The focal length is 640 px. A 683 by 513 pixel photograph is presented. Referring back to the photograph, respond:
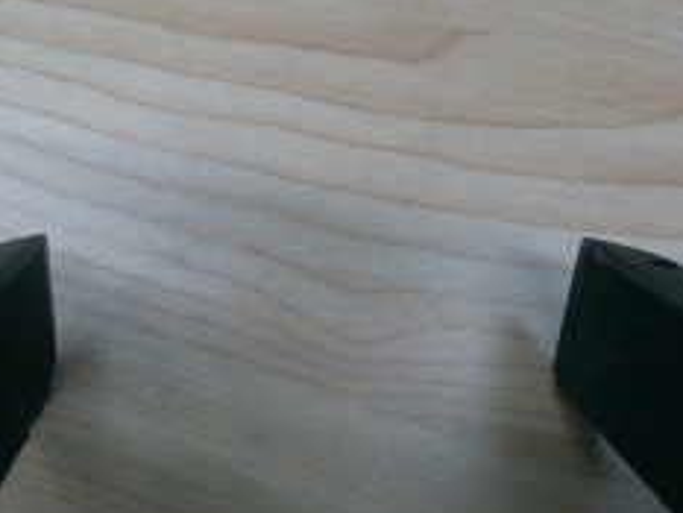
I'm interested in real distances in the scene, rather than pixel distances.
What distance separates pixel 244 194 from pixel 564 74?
7.2 centimetres

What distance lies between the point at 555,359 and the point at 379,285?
0.030 meters

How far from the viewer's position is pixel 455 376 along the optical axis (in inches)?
4.20

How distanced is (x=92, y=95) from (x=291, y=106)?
40mm

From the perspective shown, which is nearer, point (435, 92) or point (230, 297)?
point (230, 297)

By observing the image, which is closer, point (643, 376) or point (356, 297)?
point (643, 376)

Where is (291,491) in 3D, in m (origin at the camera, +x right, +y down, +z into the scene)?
(-0.008, 0.035, 0.095)

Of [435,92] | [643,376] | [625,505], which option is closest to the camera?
[643,376]

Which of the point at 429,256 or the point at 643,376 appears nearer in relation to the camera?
the point at 643,376

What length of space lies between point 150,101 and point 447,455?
0.085 meters

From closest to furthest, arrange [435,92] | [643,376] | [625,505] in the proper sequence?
1. [643,376]
2. [625,505]
3. [435,92]

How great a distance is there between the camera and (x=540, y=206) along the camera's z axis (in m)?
0.123

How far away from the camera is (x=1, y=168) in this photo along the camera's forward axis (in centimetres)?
11.3

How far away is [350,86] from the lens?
0.131 meters

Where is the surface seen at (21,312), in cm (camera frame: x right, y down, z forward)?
(-4.0, 0.7, 7.6)

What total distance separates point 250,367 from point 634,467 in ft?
0.176

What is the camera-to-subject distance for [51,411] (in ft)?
0.312

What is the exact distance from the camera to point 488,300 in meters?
0.113

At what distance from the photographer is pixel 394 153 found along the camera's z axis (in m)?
0.125

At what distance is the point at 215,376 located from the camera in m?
0.101

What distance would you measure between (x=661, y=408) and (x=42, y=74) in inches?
4.73

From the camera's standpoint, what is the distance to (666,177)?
13.0cm

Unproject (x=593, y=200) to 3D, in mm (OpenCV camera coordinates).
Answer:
(46, -10, 126)
